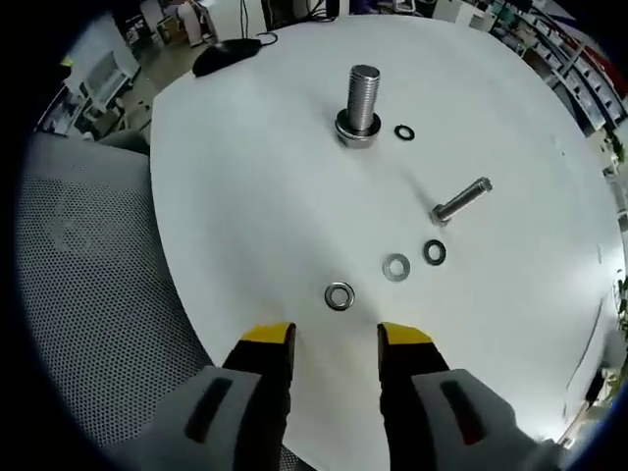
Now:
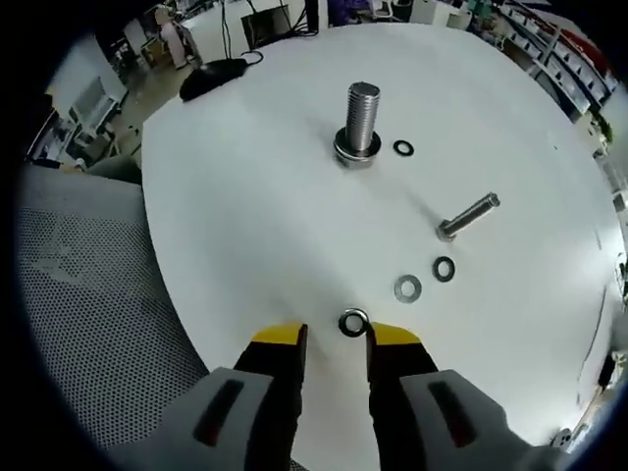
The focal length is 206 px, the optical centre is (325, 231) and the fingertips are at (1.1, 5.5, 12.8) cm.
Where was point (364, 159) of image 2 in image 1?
[363, 138]
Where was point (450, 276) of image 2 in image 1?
[441, 260]
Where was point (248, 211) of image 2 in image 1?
[249, 184]
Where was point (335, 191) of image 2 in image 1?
[333, 168]
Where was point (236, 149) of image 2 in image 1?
[243, 124]
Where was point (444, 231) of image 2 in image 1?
[437, 214]
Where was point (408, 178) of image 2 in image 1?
[407, 161]
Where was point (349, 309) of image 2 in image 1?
[336, 281]
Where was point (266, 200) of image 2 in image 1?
[267, 174]
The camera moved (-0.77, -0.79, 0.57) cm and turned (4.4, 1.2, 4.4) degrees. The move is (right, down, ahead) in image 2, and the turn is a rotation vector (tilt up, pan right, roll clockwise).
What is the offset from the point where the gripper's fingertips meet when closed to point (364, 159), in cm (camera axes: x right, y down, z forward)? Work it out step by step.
Match in image 1: (363, 138)
Lens distortion: small
Corrected for the turn = (363, 138) rotated by (-4.4, -1.2, -4.4) degrees = (351, 154)
Parallax in x = 351 - 364 = -13 px
Pixels from centre = 351 - 325 = 26 px
Depth = (focal length * move right - pixels from centre * move ahead) / parallax = (206 * (-0.77) - 26 * 0.57) / (-13) = (-158.62 - 14.82) / (-13) = -173.44 / (-13) = 13.3 cm
Right of the camera ≈ 2.7 cm
Down from the camera ≈ -5.0 cm
From the fingertips = (right, down, depth) - fingertips = (2.7, -5.0, 13.3) - (1.1, 5.5, 12.8) = (1.6, -10.5, 0.5) cm
If I closed now, would that point be between the fingertips? no
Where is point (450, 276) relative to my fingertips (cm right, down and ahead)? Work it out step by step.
Match in image 1: (441, 260)
Lens distortion: too large to triangulate
Depth by eye ≈ 13.3 cm
Right of the camera ≈ 9.5 cm
Down from the camera ≈ 3.4 cm
From the fingertips = (right, down, depth) - fingertips = (9.5, 3.4, 13.3) - (1.1, 5.5, 12.8) = (8.4, -2.1, 0.5) cm
If I closed now, would that point be between the fingertips? no
